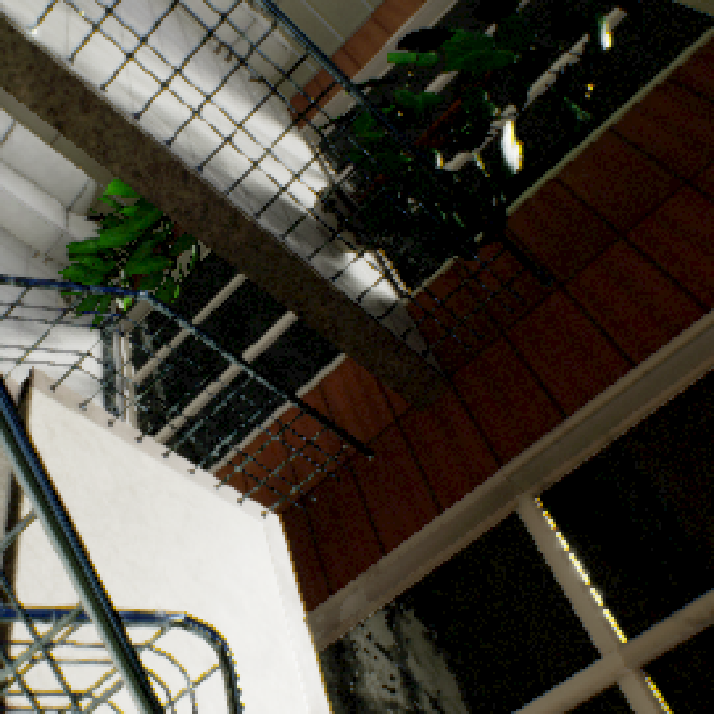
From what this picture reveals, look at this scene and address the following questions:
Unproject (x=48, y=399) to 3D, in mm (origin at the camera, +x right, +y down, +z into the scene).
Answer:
(-2048, 276, 5288)

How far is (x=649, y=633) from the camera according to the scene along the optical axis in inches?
185

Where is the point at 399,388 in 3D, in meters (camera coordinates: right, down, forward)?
(0.24, 0.22, 6.24)

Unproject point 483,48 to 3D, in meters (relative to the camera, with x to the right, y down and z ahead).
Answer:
(0.79, -2.07, 5.83)

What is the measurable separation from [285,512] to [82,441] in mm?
2044

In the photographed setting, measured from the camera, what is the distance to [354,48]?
1054 centimetres

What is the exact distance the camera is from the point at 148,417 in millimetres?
9489

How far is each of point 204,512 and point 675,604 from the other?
2.93 metres

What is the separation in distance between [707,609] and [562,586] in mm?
803

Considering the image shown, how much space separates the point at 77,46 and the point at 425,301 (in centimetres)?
343

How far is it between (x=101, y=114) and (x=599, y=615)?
387cm

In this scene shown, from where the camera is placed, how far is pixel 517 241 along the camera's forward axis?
6728 millimetres

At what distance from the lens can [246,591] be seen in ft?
18.6

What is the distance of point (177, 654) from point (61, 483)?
119 cm

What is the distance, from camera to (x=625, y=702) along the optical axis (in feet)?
15.3

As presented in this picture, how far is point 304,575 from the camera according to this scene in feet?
20.7

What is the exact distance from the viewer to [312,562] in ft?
20.7

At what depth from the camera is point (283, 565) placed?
6.34m
